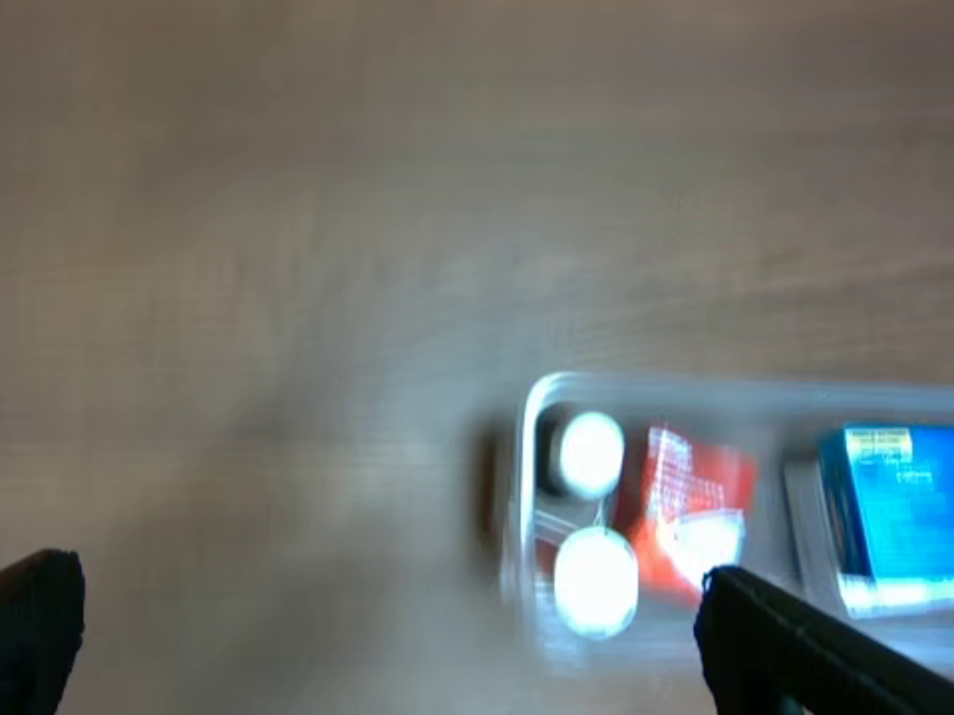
**Question:** Measured only along the gripper's pointing direction, how far away from the fingertips is the white cap located at (x=595, y=567)? Report lengths in inches. A rough figure will do. Answer in a sentence.
**Answer:** Only counting the approach direction, the white cap located at (x=595, y=567) is forward of the fingertip plane by 5 inches.

**Question:** What's the straight-line gap from fingertip to the container located at (x=768, y=418)? Report lengths in inches. A rough figure will do. Answer in a sentence.
**Answer:** The gap from the gripper tips to the container located at (x=768, y=418) is around 16 inches.

**Question:** From the jaws, how far left or right is the white cap located at (x=595, y=567)? Report lengths in inches. A rough figure will do. Answer in a sentence.
**Answer:** The TCP must translate sideways to align with the white cap located at (x=595, y=567), by 3 inches right.

**Question:** Going 15 inches along the direction the fingers point: short of the blue lozenge box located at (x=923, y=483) still?
**Answer:** no

